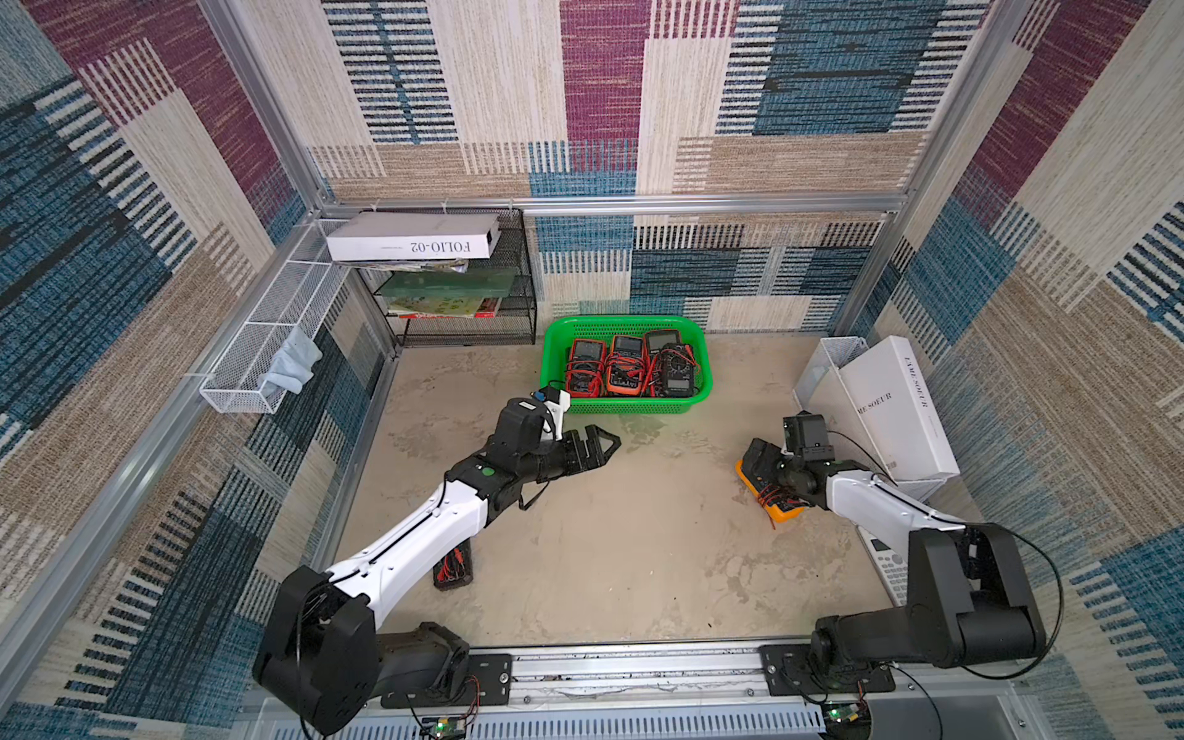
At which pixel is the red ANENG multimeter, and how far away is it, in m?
(658, 340), 1.085 m
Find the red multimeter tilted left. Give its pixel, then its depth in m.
(587, 359), 1.083 m
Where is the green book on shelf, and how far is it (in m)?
(425, 292), 0.955 m
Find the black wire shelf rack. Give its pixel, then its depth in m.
(519, 317), 1.034 m
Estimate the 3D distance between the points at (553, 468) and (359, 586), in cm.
31.5
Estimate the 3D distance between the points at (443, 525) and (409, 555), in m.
0.05
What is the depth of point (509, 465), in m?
0.63
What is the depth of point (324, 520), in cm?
96.9
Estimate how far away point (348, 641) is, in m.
0.40
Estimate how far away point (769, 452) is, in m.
0.85
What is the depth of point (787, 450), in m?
0.77
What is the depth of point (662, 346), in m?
1.03
